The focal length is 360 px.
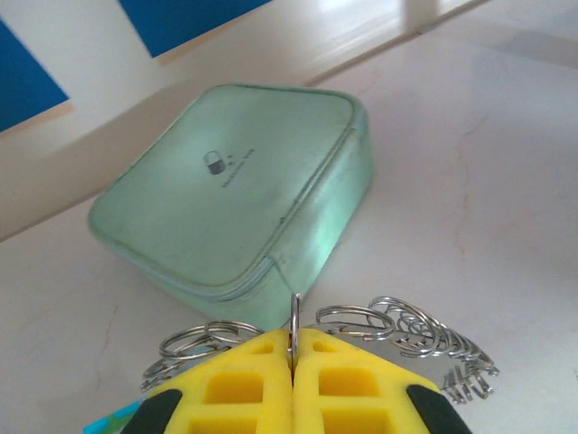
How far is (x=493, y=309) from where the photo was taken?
0.290m

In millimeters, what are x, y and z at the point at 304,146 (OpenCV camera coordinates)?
(14, -67, 344)

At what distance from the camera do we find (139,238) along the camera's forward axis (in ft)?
1.069

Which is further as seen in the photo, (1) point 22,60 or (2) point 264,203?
(1) point 22,60

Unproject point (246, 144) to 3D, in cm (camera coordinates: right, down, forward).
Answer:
(-4.4, -7.5, 37.3)

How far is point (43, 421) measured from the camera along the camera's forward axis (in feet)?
1.122

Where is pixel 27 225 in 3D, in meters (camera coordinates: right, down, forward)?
(-0.422, 0.014, 0.575)

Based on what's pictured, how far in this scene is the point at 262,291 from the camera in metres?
0.283

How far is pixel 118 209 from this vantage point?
35.9 centimetres

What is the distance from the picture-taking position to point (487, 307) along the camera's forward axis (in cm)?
29.2

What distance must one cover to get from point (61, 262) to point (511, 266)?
526mm

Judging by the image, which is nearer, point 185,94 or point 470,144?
point 470,144

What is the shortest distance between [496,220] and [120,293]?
408 mm

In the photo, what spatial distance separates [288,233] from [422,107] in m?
0.290

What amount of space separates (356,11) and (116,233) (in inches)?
18.67

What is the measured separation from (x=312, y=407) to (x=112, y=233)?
0.328m

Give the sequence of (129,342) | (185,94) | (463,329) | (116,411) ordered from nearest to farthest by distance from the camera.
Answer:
(463,329), (116,411), (129,342), (185,94)

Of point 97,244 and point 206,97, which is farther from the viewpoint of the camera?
point 97,244

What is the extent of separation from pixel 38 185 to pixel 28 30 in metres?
0.226

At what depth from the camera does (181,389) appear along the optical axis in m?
0.066

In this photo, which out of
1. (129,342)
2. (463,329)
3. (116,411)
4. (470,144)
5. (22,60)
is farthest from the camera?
(22,60)

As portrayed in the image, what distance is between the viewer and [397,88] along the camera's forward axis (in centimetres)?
50.3

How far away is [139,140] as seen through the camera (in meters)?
0.557
